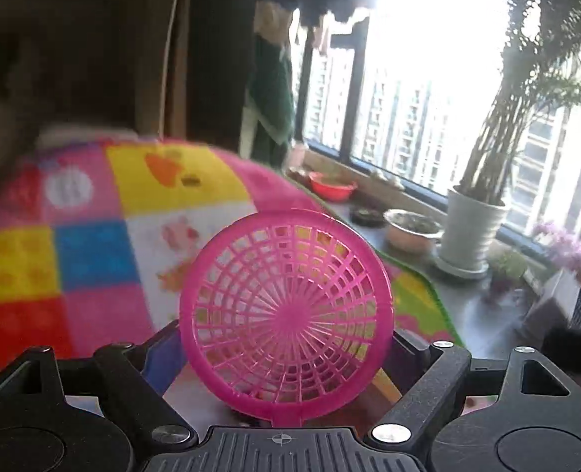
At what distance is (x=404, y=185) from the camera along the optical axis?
2412mm

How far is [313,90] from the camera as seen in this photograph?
10.126ft

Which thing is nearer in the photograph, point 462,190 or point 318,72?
point 462,190

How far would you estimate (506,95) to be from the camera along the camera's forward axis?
143.0 cm

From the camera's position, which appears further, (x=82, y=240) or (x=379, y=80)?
(x=379, y=80)

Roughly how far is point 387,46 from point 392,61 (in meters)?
0.12

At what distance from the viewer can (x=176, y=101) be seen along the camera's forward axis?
77.7cm

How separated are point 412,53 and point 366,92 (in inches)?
20.24

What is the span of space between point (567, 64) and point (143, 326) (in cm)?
183.5

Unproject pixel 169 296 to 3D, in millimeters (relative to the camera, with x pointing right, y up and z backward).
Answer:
(-144, -72, -428)

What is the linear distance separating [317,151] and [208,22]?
2225 mm

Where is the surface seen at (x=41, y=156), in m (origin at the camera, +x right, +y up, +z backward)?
(-0.412, 0.133, -0.512)

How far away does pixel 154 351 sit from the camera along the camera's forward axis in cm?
11.0

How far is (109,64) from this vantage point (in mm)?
979

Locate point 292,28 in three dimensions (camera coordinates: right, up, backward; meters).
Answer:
(0.012, 0.893, -1.439)

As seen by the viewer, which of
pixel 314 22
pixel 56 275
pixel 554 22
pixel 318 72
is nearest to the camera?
pixel 56 275

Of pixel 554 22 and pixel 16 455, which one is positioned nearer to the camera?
pixel 16 455

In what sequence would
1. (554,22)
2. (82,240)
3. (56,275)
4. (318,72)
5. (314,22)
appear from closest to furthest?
(56,275)
(82,240)
(554,22)
(314,22)
(318,72)

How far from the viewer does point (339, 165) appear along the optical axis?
273.8cm

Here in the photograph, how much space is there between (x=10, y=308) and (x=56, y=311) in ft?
0.18

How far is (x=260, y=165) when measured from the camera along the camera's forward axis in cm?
65.9

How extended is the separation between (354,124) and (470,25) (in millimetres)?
1193

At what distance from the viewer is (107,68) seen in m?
0.99
